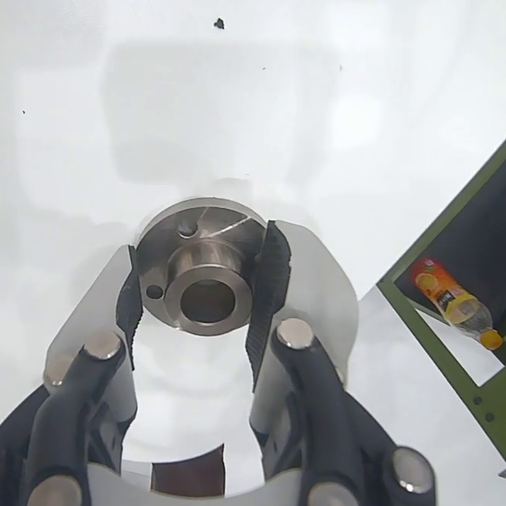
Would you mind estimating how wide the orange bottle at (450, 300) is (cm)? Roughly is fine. 7 centimeters.
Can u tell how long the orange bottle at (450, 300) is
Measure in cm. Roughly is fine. 21 centimeters.
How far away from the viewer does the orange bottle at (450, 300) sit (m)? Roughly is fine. 0.65 meters.
